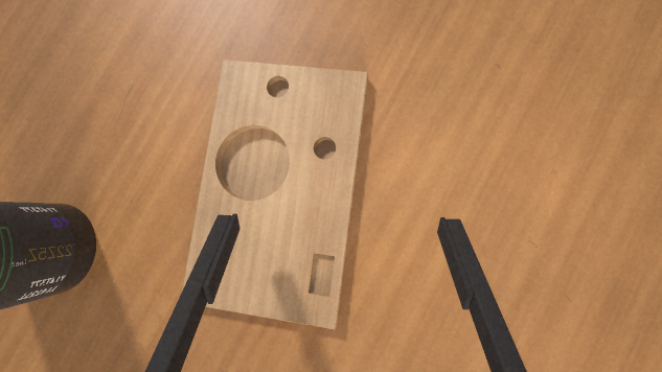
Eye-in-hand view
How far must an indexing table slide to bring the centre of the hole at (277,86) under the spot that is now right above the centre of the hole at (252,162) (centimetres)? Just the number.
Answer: 4.4
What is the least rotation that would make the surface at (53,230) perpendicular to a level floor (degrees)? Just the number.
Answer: 0
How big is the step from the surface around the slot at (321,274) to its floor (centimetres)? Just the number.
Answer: 0.4
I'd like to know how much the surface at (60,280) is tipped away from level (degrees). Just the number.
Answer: 89
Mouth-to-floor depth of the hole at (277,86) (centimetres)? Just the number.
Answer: 0.7
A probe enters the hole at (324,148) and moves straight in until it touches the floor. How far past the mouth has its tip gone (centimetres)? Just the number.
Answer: 0.8
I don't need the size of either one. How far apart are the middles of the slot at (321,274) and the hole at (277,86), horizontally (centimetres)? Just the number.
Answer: 10.4
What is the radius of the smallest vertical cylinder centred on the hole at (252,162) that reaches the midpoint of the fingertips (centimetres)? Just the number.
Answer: 5.8
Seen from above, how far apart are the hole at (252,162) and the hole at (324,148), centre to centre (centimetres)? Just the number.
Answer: 4.0
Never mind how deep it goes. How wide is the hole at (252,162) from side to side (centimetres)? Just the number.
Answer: 4.2
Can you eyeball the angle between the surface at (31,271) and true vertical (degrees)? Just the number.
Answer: 0
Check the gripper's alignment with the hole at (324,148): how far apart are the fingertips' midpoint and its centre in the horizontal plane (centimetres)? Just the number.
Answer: 4.0
